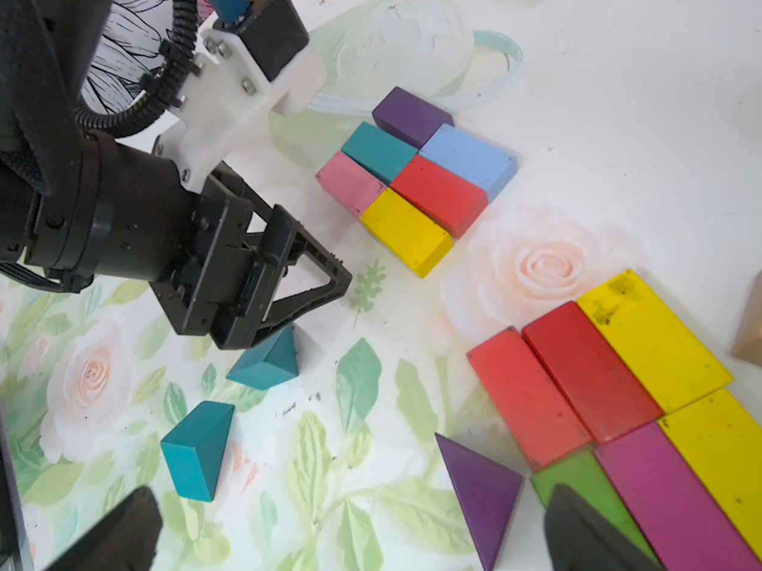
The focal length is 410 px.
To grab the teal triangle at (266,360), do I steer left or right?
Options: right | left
left
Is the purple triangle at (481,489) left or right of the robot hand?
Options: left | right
right
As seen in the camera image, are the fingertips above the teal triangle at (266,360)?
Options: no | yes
no
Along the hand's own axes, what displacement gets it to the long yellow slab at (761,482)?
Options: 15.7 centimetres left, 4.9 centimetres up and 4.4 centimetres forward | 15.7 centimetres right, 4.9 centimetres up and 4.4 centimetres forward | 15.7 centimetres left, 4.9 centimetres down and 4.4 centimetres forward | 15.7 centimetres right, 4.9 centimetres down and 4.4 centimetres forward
15.7 centimetres right, 4.9 centimetres down and 4.4 centimetres forward
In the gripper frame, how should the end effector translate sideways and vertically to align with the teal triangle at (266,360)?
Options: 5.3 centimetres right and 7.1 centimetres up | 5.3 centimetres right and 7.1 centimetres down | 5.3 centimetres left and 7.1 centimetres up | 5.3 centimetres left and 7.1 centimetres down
5.3 centimetres left and 7.1 centimetres down
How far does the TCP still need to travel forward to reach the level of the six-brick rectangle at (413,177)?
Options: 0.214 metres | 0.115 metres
0.214 metres
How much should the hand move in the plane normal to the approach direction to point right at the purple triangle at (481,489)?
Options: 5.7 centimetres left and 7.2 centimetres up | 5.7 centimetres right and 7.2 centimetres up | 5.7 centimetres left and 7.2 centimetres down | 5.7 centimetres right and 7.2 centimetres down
5.7 centimetres right and 7.2 centimetres down
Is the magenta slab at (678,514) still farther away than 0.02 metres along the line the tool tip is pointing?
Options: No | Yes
Yes
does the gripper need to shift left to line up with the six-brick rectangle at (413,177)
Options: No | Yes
No
